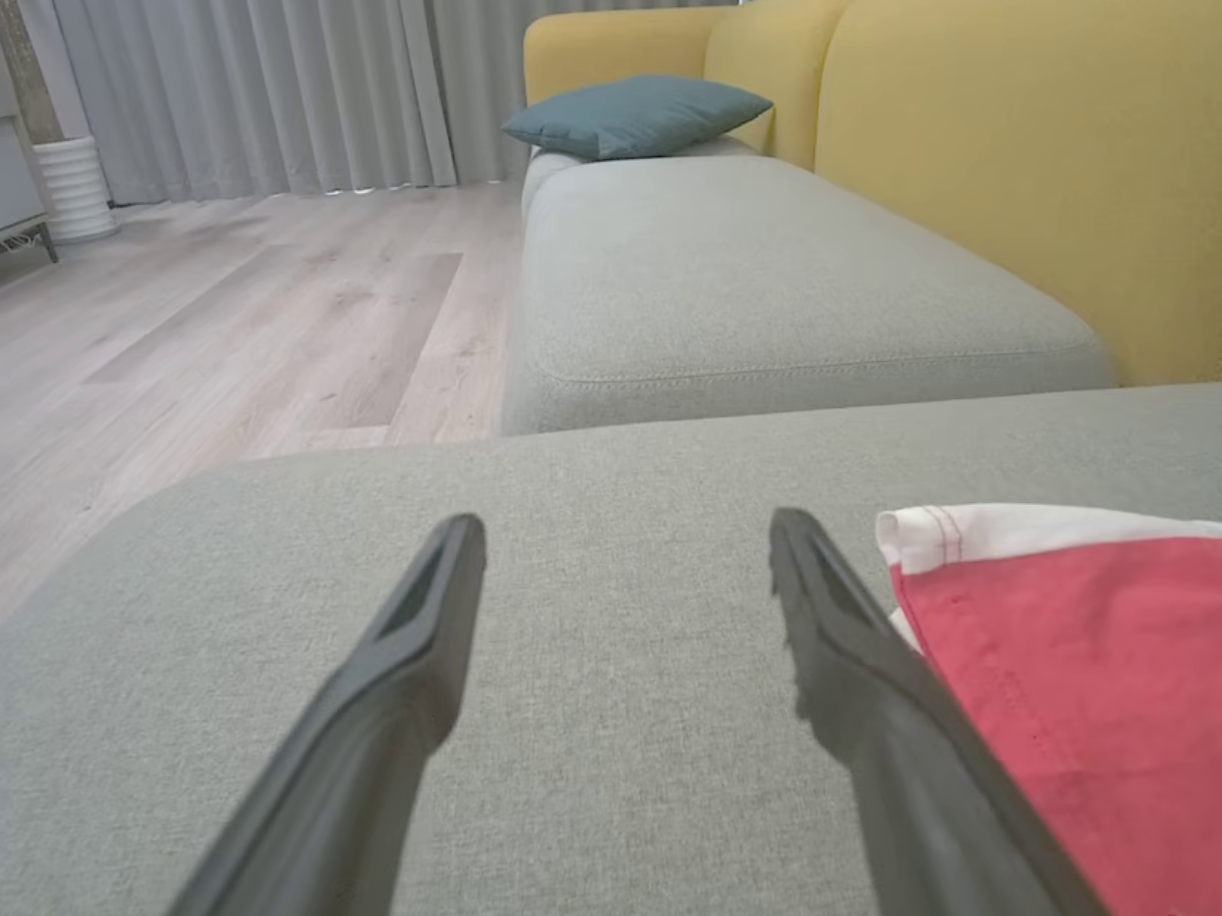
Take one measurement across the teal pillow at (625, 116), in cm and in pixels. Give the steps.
True size ≈ 64.4 cm
Endpoints: (505, 125), (770, 107)
Size in the image = √((770 − 505)² + (125 − 107)²) = 266 px
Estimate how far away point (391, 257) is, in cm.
232.8
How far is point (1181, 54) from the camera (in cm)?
60.3
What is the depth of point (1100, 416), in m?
0.427
